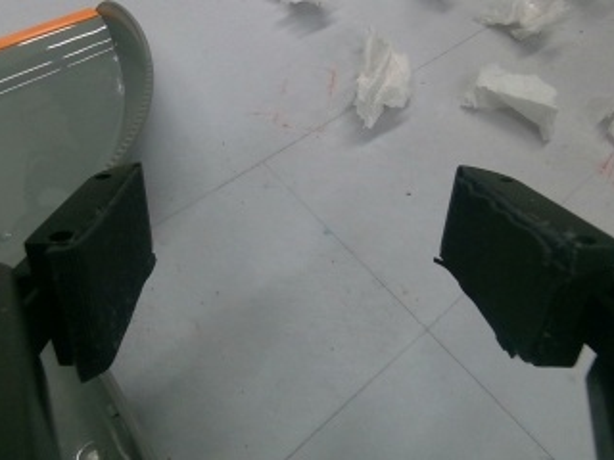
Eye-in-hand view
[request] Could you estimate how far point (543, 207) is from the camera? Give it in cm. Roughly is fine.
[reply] 9
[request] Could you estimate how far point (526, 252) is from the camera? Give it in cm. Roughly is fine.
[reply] 8
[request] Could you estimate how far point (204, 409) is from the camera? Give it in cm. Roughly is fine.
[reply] 13
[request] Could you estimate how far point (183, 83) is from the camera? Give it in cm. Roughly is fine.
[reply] 20
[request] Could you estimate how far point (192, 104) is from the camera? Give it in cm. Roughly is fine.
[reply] 19
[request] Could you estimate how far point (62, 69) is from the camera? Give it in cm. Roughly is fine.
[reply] 19
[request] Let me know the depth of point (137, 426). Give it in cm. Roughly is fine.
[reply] 12
